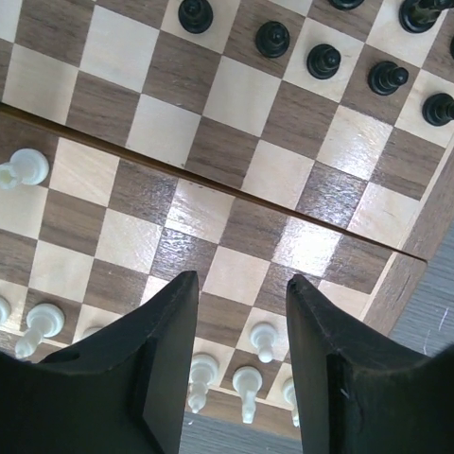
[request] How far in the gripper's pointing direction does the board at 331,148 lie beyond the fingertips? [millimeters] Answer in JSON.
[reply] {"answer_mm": 83}
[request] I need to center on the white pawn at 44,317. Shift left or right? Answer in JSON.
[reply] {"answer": "left"}
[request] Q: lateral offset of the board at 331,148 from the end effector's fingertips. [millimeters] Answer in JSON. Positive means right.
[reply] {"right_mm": 46}
